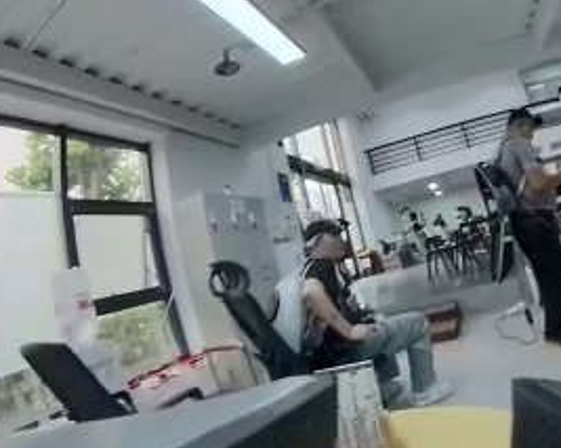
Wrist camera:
> The point at column 227, row 333 and the point at column 301, row 192: which of them is farther from the lens?
point at column 301, row 192
> I need to know if the point at column 253, row 289 is closer than 1 m to the camera.
No
> From the camera, how far is the point at column 454, row 360 in metres?
2.01
> Tell me the distance between the camera and the point at column 230, row 160. (Unit: metres)
4.25
